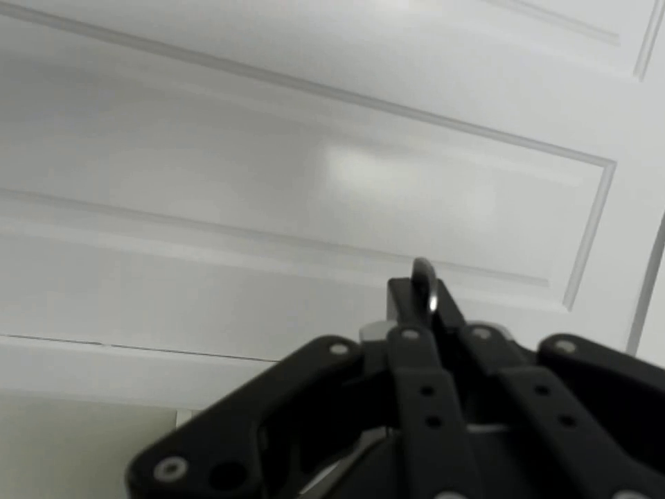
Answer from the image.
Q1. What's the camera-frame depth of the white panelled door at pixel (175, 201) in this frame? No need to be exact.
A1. It's roughly 0.56 metres from the lens.

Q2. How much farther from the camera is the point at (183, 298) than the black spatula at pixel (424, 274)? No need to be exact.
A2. Looks like 0.42 metres.

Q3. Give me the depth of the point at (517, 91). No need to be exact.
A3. Approximately 0.63 metres.

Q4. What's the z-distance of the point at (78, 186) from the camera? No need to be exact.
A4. 0.53 metres.

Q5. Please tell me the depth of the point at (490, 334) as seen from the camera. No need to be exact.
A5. Depth: 0.13 metres.

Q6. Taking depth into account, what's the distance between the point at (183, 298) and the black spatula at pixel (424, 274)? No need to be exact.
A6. Just about 0.46 metres.

